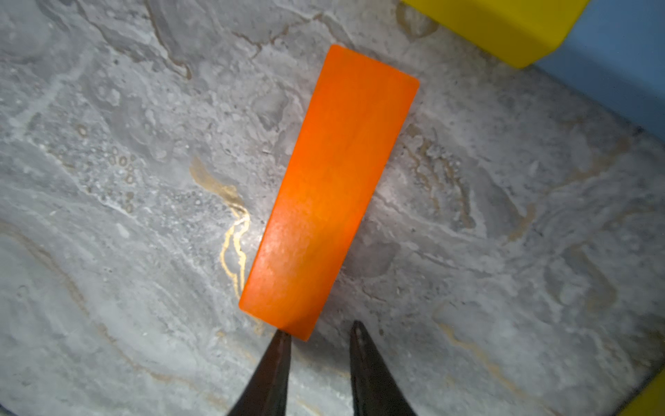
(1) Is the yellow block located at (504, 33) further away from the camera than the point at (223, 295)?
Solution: no
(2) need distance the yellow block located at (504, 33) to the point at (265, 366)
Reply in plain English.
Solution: Measured point to point, the yellow block located at (504, 33) and the point at (265, 366) are 4.5 inches apart.
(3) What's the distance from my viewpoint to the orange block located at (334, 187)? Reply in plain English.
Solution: The scene depth at the orange block located at (334, 187) is 3.1 inches.
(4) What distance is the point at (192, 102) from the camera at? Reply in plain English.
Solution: The estimated depth of the point at (192, 102) from the camera is 3.5 inches.
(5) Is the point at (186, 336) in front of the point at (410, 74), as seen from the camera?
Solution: no
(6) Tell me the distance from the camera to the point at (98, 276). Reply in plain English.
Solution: The z-distance from the camera to the point at (98, 276) is 4.2 inches.
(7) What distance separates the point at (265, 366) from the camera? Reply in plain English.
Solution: The depth of the point at (265, 366) is 2.8 inches.
